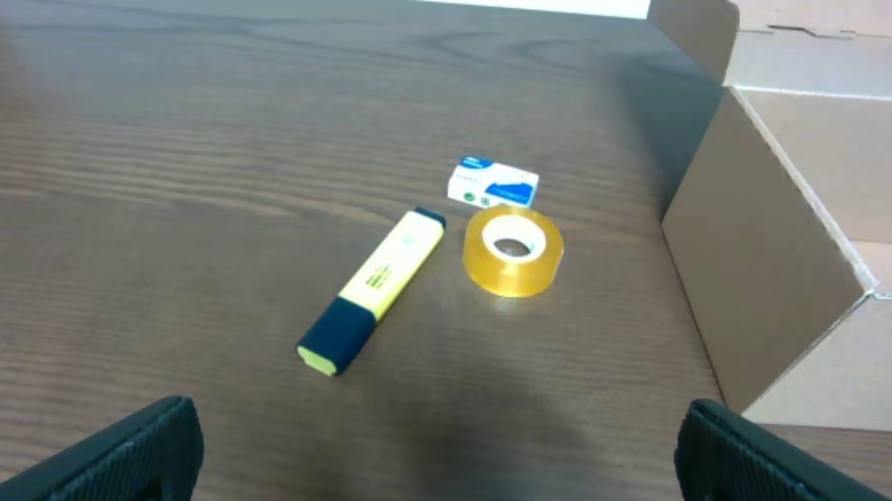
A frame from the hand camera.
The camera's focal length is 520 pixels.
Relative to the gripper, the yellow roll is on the right.
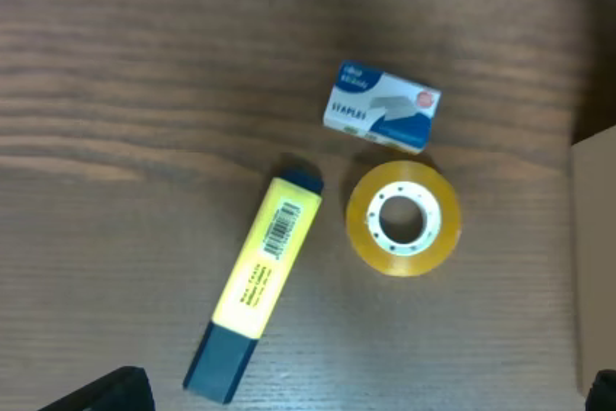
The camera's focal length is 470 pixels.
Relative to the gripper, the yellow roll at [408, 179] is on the right.
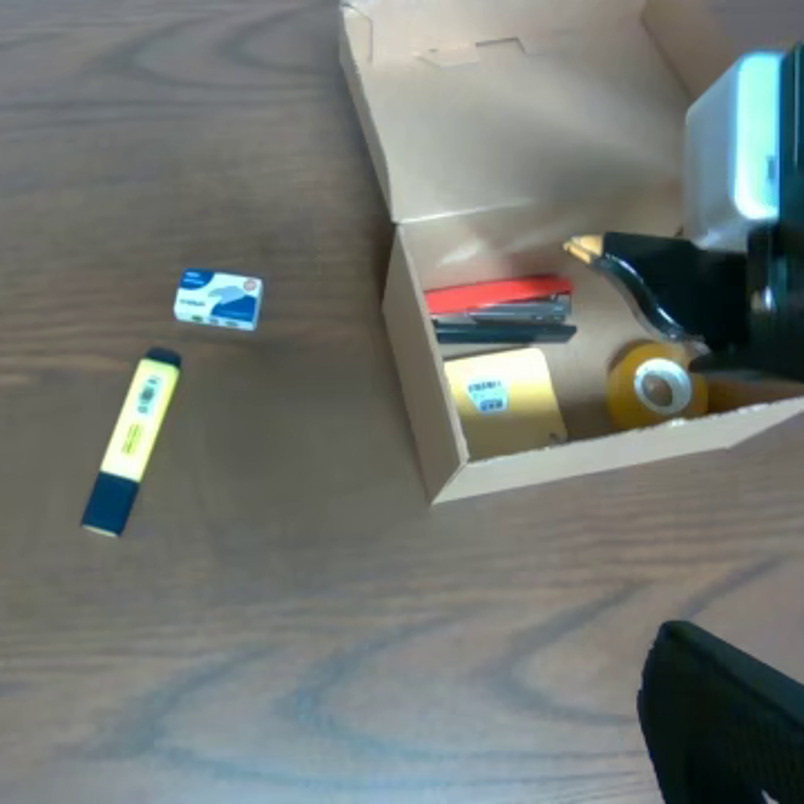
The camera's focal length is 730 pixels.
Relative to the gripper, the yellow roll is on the right.
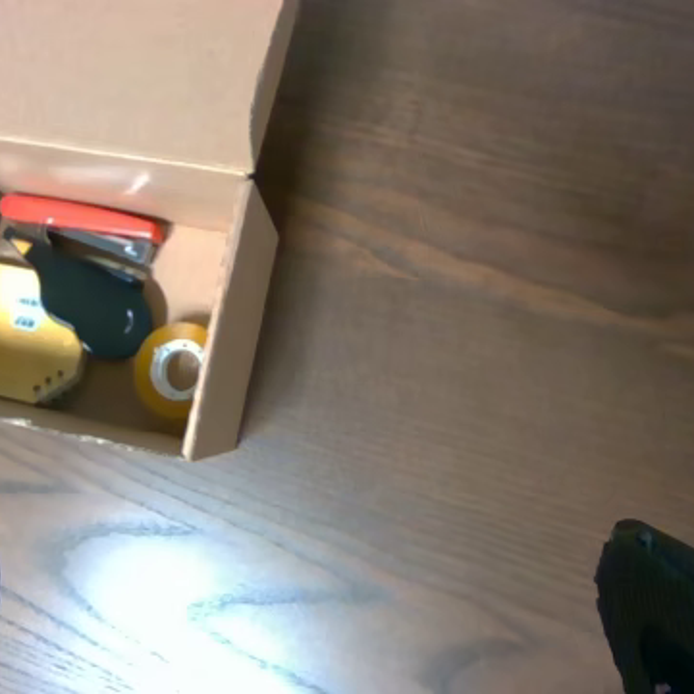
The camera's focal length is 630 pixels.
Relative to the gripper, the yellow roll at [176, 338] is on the left.
